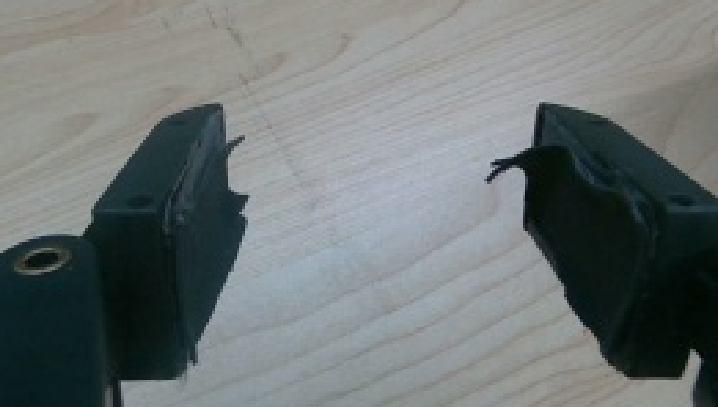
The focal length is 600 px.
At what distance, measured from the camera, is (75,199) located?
215 mm

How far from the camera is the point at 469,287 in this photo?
0.692 ft

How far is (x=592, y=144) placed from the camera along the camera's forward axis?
94 mm

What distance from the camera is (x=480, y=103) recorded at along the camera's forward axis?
257 millimetres

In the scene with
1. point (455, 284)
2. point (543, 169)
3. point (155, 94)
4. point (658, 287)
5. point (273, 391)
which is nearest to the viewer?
point (658, 287)

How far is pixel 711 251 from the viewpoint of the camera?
0.078 metres

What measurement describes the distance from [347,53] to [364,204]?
0.080 meters

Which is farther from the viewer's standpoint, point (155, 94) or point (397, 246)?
point (155, 94)

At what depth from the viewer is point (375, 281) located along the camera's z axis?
0.209m

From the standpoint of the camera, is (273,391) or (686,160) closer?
(273,391)

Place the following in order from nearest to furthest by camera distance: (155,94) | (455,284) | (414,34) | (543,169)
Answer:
1. (543,169)
2. (455,284)
3. (155,94)
4. (414,34)

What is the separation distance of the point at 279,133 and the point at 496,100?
0.095 m

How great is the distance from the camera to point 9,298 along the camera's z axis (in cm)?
6.4

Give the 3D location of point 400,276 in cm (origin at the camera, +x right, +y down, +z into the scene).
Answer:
(1.4, 2.5, 21.1)

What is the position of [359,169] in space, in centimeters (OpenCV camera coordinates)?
(0.0, -1.4, 23.4)

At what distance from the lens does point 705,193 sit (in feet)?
0.264

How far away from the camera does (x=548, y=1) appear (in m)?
0.298

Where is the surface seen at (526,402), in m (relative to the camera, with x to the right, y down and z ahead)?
(0.052, 0.062, 0.192)

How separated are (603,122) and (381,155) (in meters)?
0.140

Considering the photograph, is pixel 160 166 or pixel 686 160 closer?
pixel 160 166

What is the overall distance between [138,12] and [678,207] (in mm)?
257

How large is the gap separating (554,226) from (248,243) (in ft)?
0.435

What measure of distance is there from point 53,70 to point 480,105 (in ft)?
0.603
